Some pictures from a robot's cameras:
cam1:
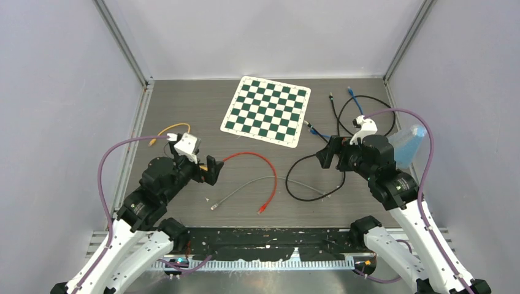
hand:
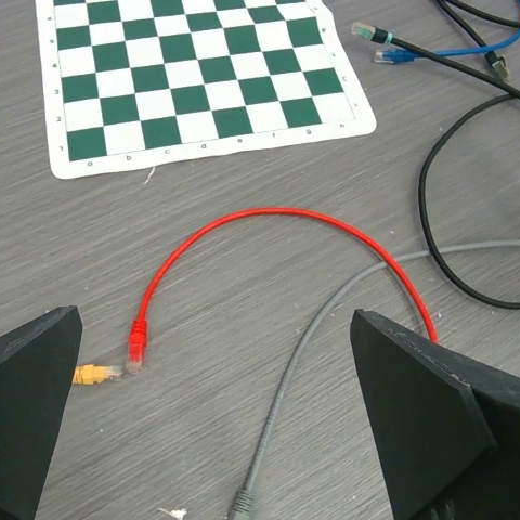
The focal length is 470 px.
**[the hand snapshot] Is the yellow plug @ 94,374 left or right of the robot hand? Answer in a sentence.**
Pretty sure it's left.

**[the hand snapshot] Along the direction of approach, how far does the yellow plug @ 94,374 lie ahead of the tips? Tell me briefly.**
8.5 cm in the pointing direction.

